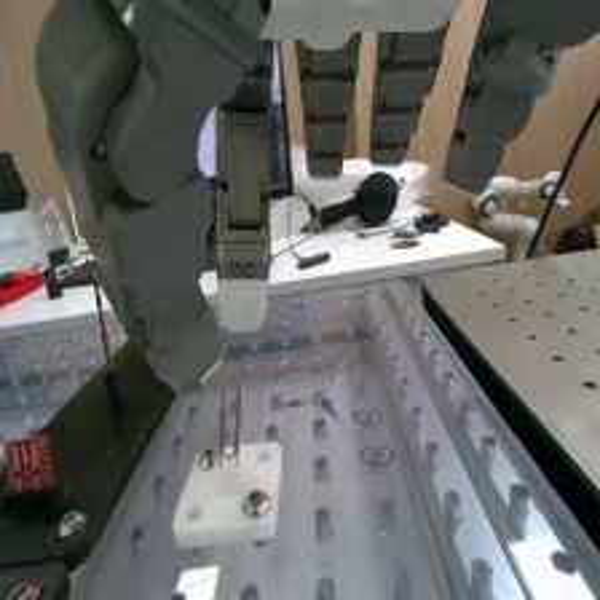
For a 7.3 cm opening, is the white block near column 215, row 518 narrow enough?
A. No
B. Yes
B. Yes
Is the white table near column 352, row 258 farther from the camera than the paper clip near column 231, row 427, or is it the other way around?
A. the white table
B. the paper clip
A. the white table
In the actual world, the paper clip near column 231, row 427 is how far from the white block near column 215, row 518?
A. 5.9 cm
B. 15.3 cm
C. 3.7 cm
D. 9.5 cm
A. 5.9 cm
